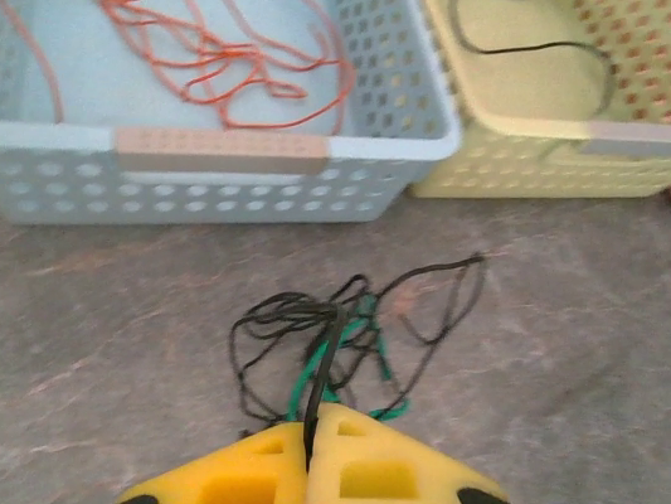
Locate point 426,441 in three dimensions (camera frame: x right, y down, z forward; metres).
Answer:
(0.043, 0.091, 0.242)

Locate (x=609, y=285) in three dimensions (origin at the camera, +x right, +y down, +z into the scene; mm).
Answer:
(173, 21, 323)

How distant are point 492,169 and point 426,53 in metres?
0.079

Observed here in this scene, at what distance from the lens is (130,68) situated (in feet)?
0.933

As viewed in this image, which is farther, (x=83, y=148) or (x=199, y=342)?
(x=199, y=342)

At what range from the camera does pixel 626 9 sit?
0.385m

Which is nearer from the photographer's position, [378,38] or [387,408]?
[387,408]

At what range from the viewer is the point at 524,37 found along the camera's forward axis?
0.412 meters

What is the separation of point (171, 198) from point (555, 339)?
0.739 feet

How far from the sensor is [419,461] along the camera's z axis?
0.069m

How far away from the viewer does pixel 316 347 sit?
246 millimetres

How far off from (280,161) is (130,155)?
5.5 centimetres

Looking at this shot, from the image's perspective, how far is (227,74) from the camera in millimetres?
303

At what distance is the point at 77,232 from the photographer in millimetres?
235

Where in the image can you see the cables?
[340, 332]

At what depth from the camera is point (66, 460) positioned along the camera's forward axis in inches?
7.61

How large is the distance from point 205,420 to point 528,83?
33.4 cm

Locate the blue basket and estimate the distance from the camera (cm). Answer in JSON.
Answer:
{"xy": [220, 149], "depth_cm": 17.9}

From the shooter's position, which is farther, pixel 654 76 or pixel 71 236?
pixel 654 76
